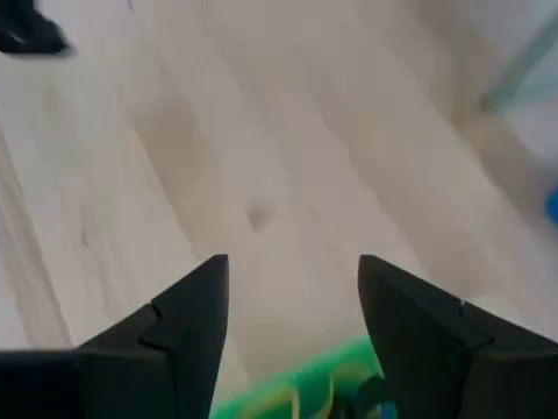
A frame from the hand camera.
Prompt: Which vertical direction in the image takes the gripper away from the green basket located at <297, 395>, down or up?
Response: Up

Prompt: Moving the gripper 9 cm ahead, are its fingertips carried past the green basket located at <297, 395>? Yes or no?
Response: Yes

